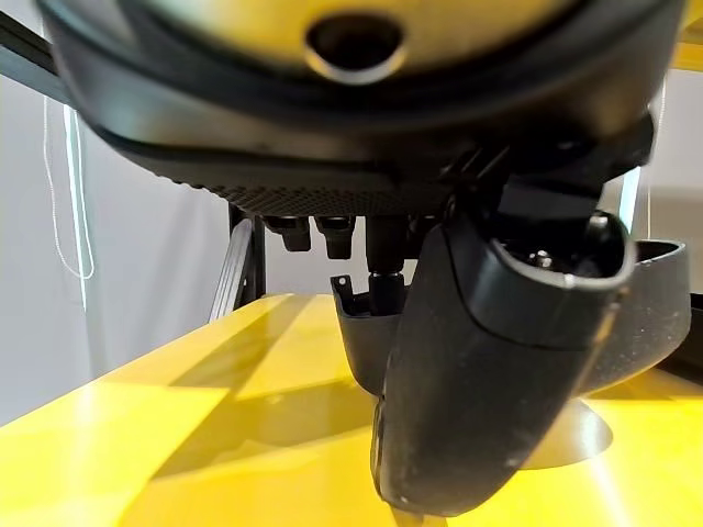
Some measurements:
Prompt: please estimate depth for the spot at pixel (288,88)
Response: Somewhere near 49 mm.

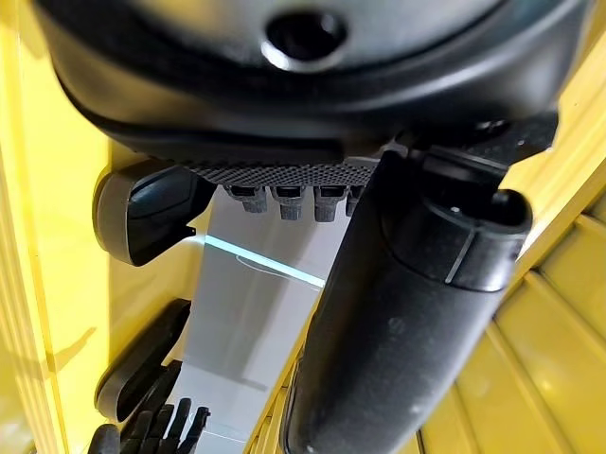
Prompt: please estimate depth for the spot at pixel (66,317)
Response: Somewhere near 365 mm.

